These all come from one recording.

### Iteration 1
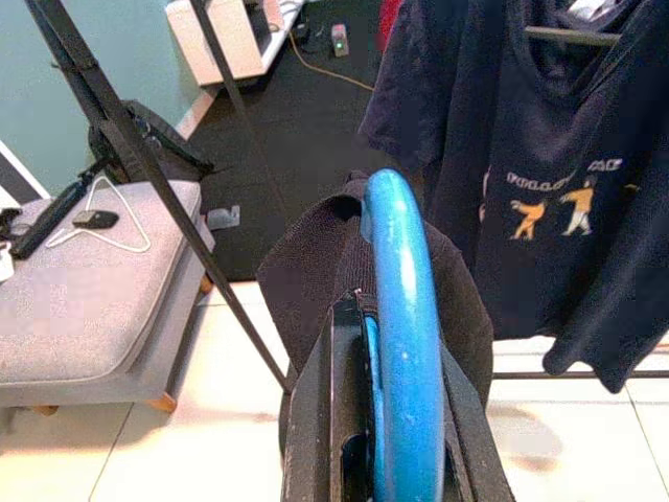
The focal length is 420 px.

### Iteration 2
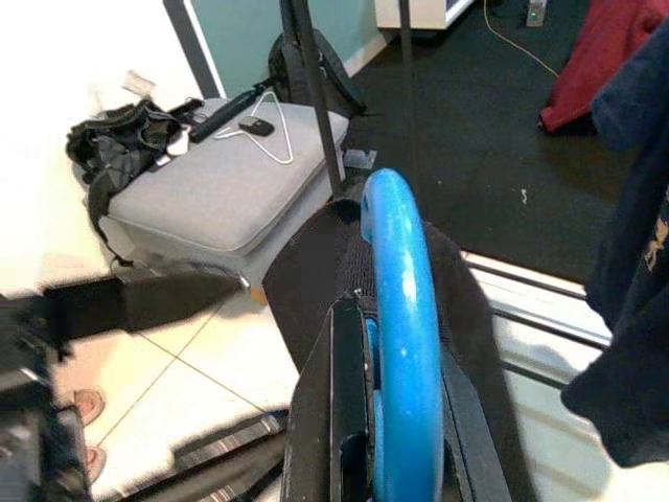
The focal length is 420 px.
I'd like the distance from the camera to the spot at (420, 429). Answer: 5.9 cm
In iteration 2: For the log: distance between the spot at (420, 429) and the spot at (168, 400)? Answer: 114.2 cm
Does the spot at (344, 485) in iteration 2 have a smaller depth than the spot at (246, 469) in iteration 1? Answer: yes
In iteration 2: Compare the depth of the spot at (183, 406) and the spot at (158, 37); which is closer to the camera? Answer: the spot at (183, 406)
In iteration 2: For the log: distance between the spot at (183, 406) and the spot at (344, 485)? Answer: 110.2 cm
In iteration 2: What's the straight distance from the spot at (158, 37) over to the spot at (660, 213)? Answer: 126.2 cm
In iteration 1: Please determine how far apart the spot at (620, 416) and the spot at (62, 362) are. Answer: 104.6 cm
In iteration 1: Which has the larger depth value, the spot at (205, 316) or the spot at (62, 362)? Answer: the spot at (205, 316)
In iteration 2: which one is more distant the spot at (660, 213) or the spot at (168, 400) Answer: the spot at (168, 400)
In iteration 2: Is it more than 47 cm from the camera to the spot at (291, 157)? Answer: yes
